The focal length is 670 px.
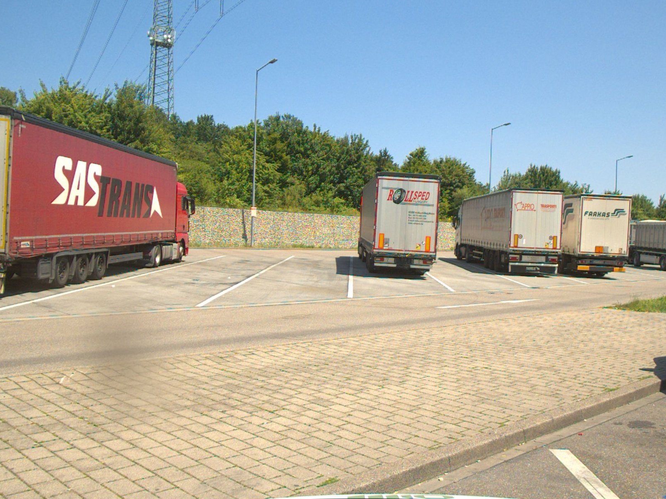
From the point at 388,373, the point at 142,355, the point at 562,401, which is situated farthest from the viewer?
the point at 142,355

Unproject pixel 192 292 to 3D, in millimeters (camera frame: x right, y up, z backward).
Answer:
(-3793, -1119, -18400)

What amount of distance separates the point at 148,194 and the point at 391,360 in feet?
60.4

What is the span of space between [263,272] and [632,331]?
17.3 metres

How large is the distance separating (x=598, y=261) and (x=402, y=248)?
39.3 ft

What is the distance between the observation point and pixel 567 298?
19451 millimetres

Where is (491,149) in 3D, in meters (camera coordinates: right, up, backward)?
(16.33, 9.82, -68.41)

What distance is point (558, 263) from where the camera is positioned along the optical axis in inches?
1255

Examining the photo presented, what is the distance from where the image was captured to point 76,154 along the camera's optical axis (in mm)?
18244

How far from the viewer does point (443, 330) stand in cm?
1060

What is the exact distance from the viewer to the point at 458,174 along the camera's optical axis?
70.6m

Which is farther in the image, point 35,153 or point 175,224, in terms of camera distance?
point 175,224

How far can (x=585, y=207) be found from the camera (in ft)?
107

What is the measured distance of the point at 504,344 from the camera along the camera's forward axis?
9.47m

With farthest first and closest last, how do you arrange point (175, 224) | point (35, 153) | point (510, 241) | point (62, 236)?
point (510, 241), point (175, 224), point (62, 236), point (35, 153)

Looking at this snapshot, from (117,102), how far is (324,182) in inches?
727

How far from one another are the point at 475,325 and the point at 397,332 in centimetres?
186

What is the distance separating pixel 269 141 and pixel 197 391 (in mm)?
50938

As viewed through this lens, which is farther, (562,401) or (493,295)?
(493,295)

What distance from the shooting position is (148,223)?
24704 millimetres

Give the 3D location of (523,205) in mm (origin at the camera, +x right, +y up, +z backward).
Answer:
(9090, 1989, -31675)

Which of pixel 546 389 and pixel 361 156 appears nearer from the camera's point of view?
pixel 546 389

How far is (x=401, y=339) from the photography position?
9701 mm
